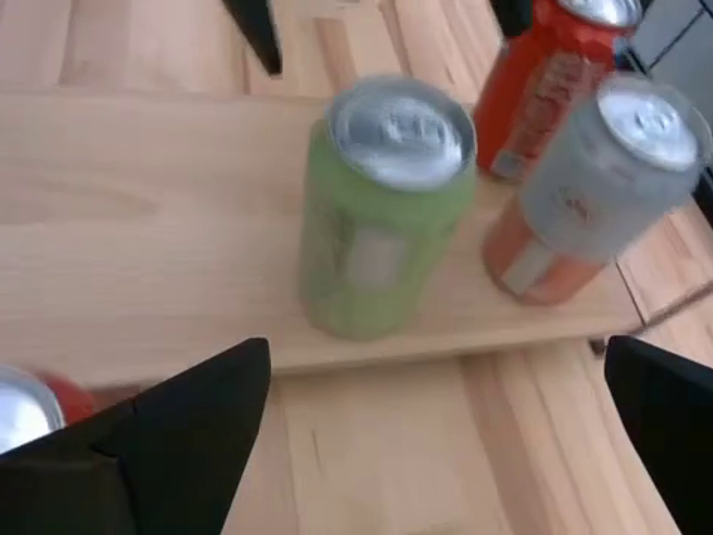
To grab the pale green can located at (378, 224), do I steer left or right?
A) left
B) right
A

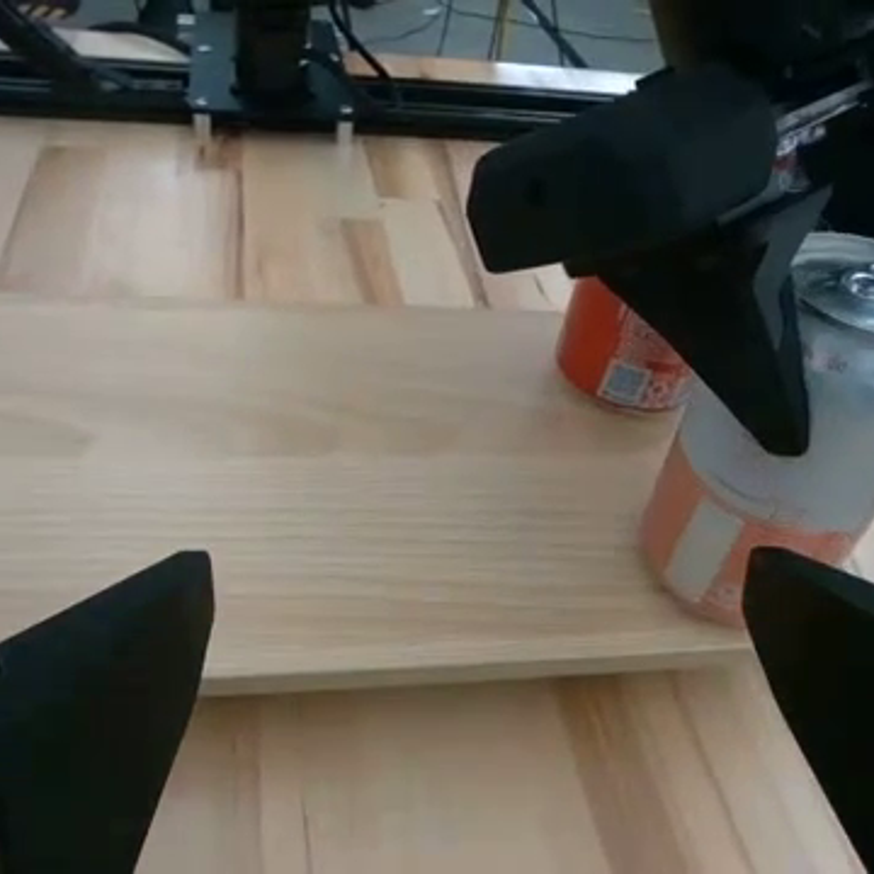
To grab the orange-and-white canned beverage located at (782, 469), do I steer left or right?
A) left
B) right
B

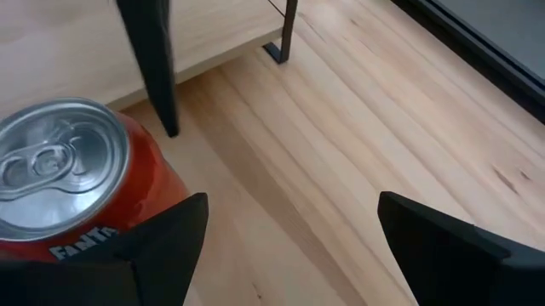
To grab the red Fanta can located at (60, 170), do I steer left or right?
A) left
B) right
A

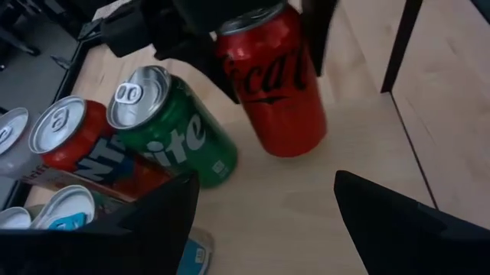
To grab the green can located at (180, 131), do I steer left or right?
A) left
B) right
A

